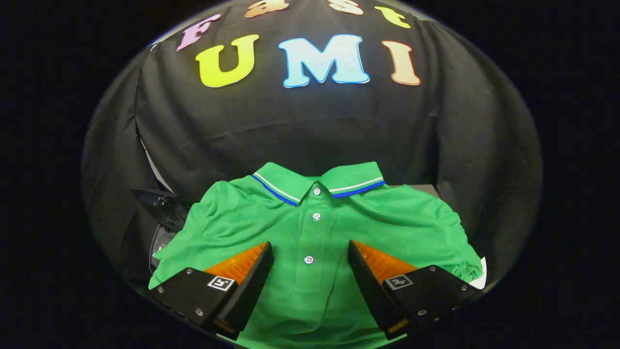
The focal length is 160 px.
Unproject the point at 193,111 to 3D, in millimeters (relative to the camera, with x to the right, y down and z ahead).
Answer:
(-574, -354, 496)

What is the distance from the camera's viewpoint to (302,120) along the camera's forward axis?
609mm

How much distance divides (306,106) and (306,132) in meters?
0.130

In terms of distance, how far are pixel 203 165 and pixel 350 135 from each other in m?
0.739

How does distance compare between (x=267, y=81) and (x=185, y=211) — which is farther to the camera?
(x=185, y=211)

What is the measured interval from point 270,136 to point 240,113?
18.9cm

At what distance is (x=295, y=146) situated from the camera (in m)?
0.671

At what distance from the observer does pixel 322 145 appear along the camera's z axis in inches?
26.27

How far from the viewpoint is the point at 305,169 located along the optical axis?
734mm

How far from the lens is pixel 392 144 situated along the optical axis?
64.5cm

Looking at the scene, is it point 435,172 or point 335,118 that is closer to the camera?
point 335,118

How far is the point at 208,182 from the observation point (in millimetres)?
703

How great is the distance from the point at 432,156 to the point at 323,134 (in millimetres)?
600

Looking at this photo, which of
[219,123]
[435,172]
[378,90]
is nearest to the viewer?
[378,90]

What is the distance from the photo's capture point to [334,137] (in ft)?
2.122

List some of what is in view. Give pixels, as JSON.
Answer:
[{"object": "green polo shirt", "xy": [310, 228]}]

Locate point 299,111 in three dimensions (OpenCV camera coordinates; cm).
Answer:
(-6.1, -30.7, 58.7)

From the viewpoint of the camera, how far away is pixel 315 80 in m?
0.506
